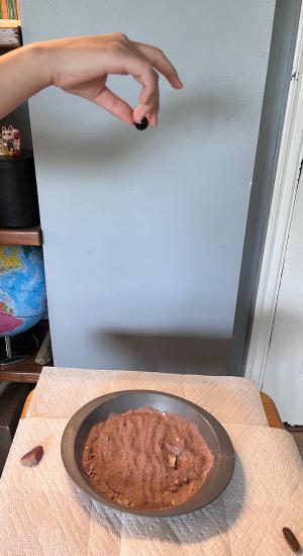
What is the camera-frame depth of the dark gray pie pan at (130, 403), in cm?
78.3
